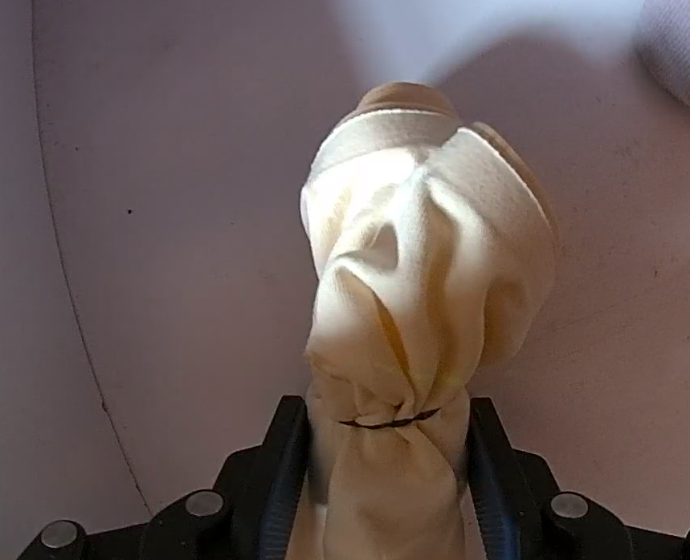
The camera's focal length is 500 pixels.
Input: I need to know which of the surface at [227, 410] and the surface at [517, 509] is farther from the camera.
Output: the surface at [227, 410]
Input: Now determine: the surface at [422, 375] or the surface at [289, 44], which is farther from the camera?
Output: the surface at [289, 44]
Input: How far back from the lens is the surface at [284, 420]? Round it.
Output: 0.10 m
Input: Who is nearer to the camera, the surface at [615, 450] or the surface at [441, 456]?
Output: the surface at [441, 456]
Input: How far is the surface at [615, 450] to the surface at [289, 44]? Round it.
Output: 0.17 m
